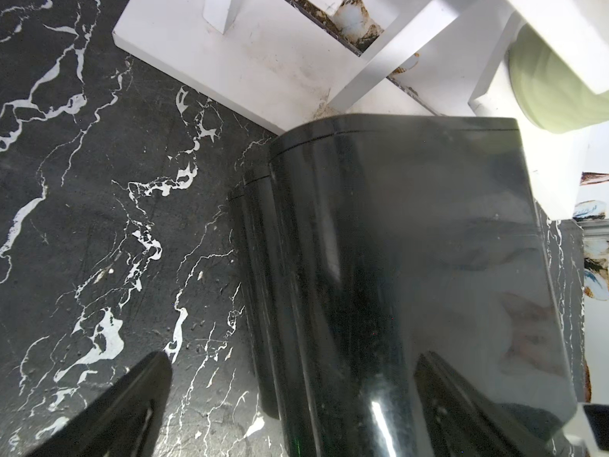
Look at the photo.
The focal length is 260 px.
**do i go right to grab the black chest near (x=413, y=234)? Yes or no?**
yes

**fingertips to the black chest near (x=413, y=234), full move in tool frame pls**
5.8 centimeters right, 2.5 centimeters up and 4.7 centimeters forward

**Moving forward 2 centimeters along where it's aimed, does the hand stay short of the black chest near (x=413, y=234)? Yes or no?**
yes

